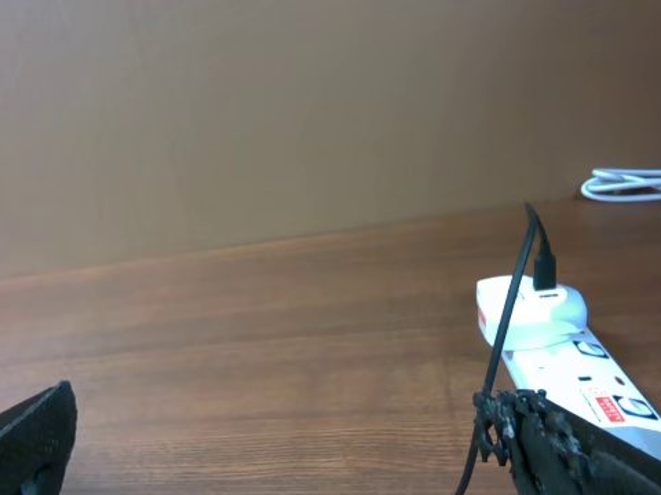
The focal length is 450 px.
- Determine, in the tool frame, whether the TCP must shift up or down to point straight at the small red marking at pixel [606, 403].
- Go down.
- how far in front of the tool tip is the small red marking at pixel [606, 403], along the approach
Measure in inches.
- Estimated 5.1 inches.
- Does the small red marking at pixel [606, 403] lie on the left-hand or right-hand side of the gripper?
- That's right.
